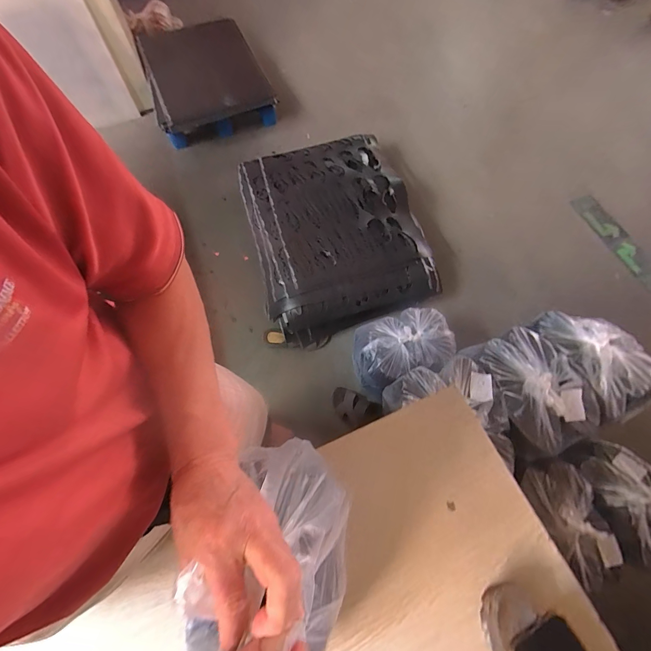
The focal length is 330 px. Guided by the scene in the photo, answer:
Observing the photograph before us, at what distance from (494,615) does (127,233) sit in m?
0.57

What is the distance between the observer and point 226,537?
23.6cm

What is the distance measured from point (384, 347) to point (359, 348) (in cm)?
8.9

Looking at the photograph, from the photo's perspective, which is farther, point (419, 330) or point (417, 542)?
point (419, 330)

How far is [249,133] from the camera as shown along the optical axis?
1.85m

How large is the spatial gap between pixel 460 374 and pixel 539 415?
0.636 ft

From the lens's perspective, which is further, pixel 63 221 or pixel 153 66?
pixel 153 66

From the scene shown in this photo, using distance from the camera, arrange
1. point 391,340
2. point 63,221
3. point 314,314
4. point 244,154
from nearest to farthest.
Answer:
point 63,221, point 391,340, point 314,314, point 244,154

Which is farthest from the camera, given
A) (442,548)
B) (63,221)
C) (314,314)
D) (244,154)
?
(244,154)

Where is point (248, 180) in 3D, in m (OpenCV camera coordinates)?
(-0.354, -0.663, 1.522)

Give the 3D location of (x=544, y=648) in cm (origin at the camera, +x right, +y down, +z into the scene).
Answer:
(29.0, 42.6, 43.9)

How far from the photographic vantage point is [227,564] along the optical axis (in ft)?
0.76

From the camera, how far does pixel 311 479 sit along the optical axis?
0.38 metres

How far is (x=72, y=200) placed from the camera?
21.1 cm

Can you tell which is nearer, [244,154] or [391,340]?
[391,340]

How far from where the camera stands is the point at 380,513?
1.579 ft

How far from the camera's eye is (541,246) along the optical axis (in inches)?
67.07

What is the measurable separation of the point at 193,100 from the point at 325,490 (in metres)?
2.20

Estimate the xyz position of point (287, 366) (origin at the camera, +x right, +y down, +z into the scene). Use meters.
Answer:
(-0.152, 0.164, 1.321)

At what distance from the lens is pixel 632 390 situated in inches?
31.54

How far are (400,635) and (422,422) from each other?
266 mm

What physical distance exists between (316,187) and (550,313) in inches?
39.73

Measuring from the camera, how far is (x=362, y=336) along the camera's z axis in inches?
44.57
